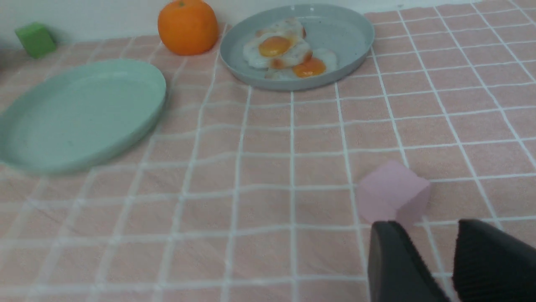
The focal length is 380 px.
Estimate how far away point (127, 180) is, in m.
0.35
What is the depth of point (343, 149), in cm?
33.9
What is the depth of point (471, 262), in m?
0.11
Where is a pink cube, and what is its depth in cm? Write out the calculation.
Position in the image: (393, 191)
Endpoints: (363, 179), (421, 215)
Apparent size = sqrt((421 - 363)^2 + (215 - 179)^2) = 68 px
True size ≈ 4.9 cm
Distance = focal length * true size / apparent size = 380 * 4.9 / 68 = 27.4 cm
